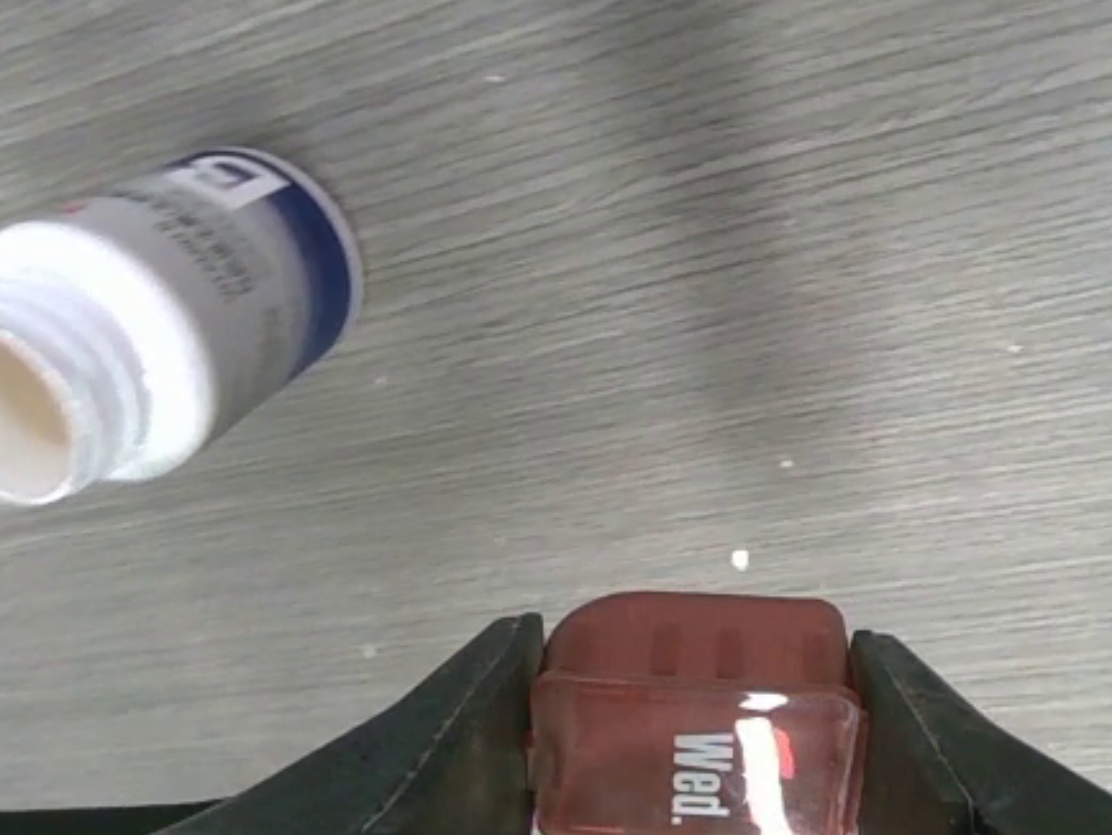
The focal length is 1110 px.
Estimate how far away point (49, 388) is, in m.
0.181
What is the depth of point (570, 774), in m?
0.137
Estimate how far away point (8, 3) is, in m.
0.236
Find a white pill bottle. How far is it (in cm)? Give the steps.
Pixel: (137, 311)
Endpoints: (78, 202), (179, 465)
Apparent size = √((179 − 78)² + (465 − 202)²) = 282 px
Actual size ≈ 4.9 cm
Distance = focal length × actual size ÷ apparent size = 1110 × 4.9 ÷ 282 = 19.3 cm
